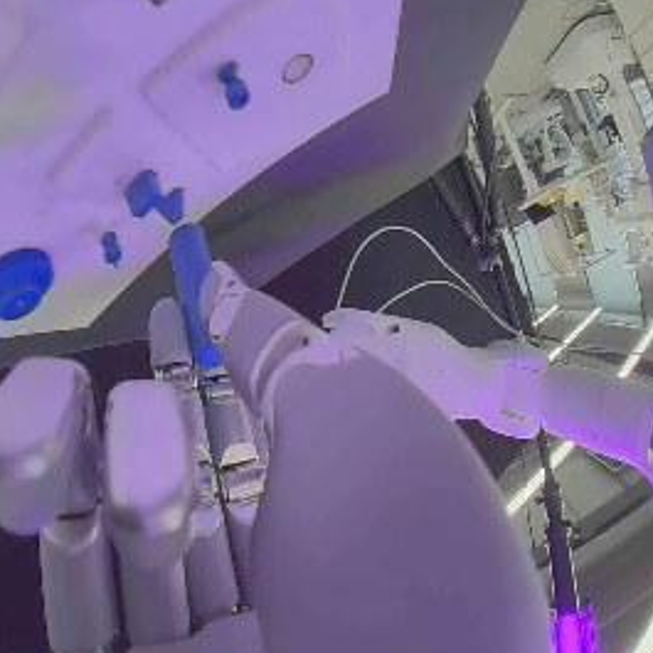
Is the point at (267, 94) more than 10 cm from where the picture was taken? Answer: yes
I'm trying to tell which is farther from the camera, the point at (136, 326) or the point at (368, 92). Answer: the point at (136, 326)
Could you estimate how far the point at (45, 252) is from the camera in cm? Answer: about 19.2 cm
